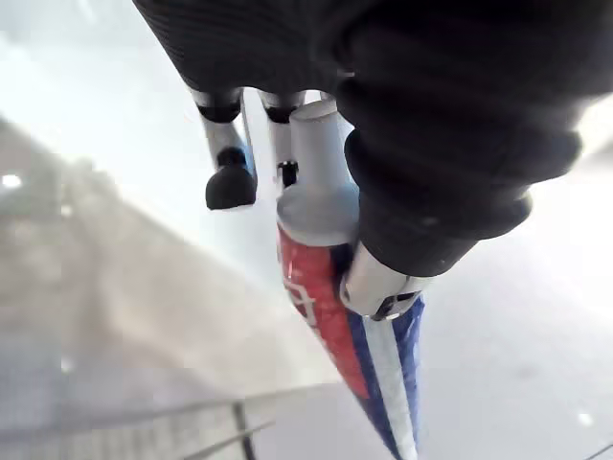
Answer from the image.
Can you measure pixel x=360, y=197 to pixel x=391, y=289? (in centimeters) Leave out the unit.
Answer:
3.1
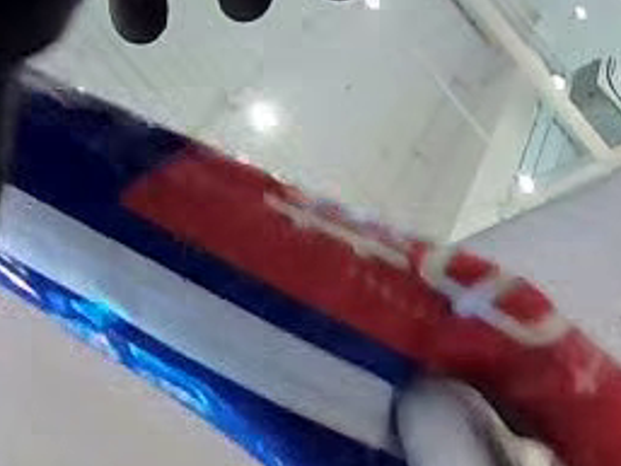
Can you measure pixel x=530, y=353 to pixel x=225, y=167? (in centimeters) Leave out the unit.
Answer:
6.7
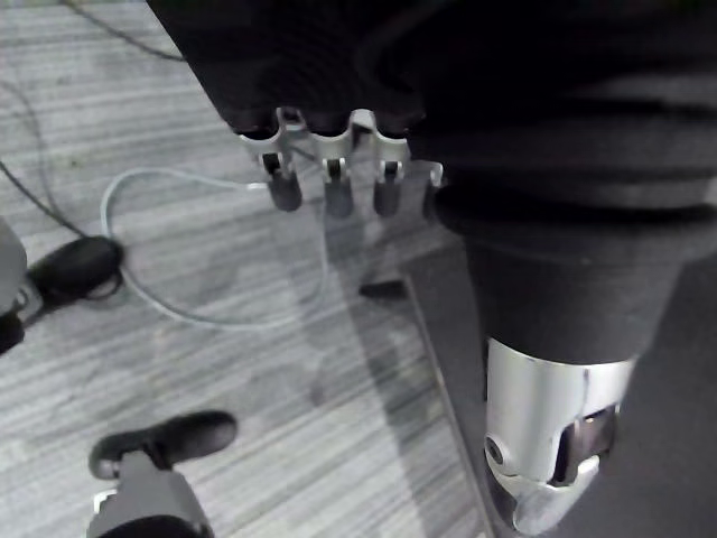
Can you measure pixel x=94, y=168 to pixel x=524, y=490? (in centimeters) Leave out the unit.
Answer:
72.3
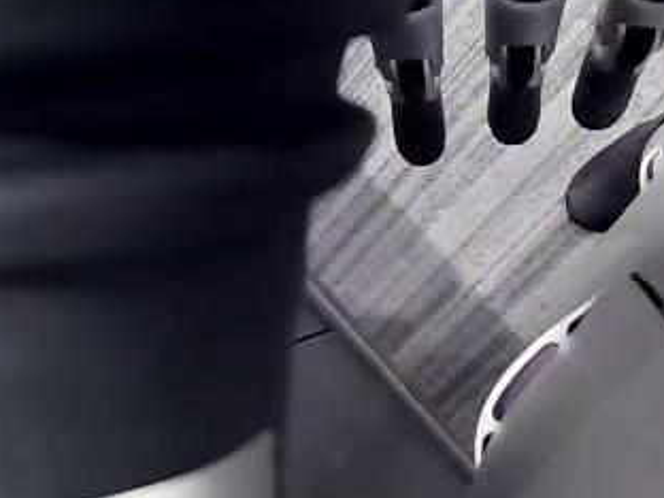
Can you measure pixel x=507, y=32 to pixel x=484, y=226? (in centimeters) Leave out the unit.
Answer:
47.3
